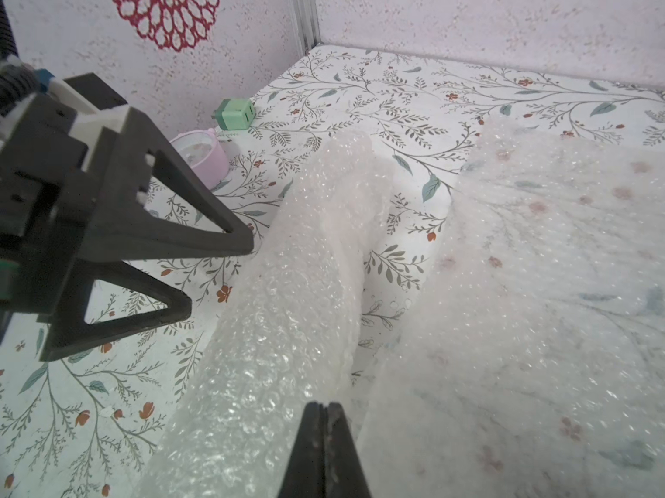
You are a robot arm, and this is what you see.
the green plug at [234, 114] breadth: 59 millimeters.
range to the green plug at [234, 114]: 424 millimeters.
